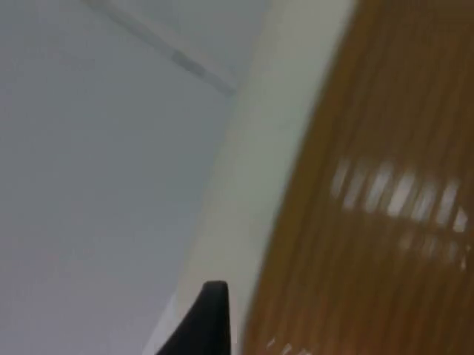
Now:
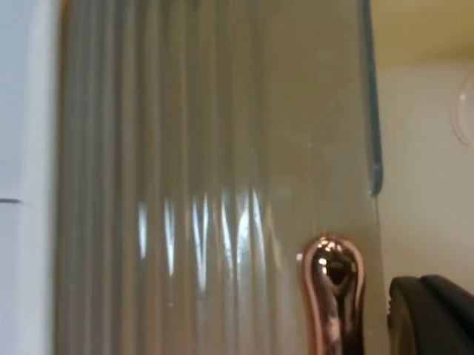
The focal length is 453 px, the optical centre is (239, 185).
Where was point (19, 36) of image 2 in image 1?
out of view
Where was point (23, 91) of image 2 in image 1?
out of view
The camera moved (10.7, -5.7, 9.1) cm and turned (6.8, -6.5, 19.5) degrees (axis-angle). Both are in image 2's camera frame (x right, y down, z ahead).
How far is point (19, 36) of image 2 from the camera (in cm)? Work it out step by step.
Match in image 1: out of view, so can't triangulate
Depth ~ 36.9 cm
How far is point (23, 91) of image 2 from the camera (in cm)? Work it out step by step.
Match in image 1: out of view, so can't triangulate
Depth ~ 37.3 cm
